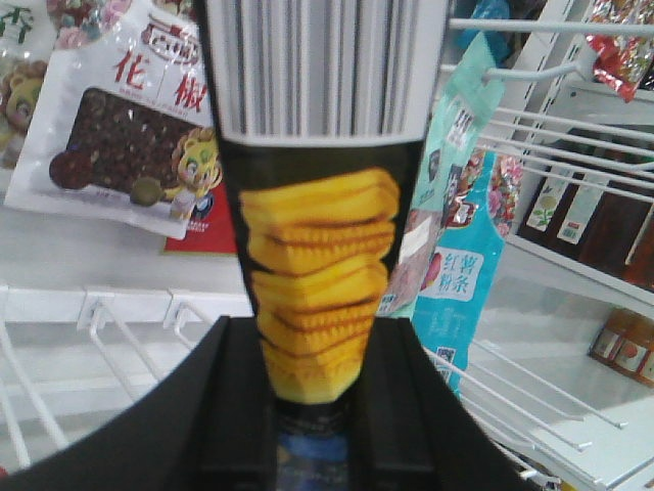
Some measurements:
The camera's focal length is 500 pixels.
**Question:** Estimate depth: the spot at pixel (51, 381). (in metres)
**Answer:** 0.488

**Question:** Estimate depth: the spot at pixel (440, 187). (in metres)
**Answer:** 0.338

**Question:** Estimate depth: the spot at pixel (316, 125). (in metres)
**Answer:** 0.070

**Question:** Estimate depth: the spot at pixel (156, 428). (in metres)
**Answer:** 0.070

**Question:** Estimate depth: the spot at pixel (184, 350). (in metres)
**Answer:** 0.589

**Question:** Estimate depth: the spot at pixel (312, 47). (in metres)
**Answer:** 0.067

